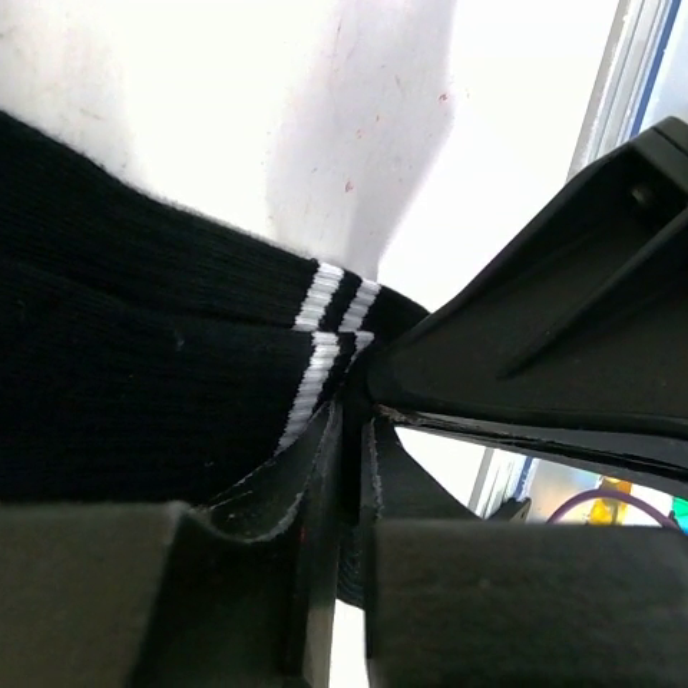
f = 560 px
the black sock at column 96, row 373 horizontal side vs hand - left
